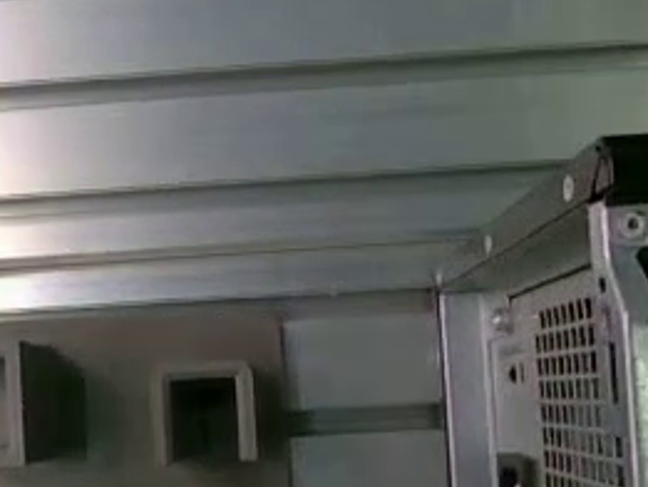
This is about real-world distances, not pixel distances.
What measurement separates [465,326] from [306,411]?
0.060 metres

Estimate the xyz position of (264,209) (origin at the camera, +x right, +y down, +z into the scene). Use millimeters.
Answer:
(-21, -11, 344)

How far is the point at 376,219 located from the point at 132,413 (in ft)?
0.349

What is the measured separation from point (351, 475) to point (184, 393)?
0.219 ft

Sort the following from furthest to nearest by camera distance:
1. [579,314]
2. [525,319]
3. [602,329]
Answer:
1. [525,319]
2. [579,314]
3. [602,329]

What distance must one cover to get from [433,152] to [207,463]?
0.132 metres

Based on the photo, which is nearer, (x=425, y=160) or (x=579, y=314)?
(x=579, y=314)

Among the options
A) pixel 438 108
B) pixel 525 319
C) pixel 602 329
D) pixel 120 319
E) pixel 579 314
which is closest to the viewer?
pixel 602 329

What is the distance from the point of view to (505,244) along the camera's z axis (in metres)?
0.240

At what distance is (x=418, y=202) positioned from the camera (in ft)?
1.137

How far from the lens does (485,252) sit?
10.19 inches

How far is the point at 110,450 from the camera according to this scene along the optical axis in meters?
0.322

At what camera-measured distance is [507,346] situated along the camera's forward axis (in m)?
0.306

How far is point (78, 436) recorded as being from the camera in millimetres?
322

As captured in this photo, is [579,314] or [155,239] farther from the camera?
[155,239]

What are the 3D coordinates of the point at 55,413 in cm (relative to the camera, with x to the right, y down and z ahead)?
(-9.0, 5.7, 32.0)

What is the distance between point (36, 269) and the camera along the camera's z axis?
33.6 cm

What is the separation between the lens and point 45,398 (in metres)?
0.311

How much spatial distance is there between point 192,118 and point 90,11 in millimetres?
53

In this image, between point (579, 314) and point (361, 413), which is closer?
point (579, 314)

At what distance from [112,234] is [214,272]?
3.8 centimetres

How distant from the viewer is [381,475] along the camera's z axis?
1.086ft

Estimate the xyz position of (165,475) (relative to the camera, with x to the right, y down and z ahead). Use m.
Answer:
(-0.053, 0.078, 0.322)
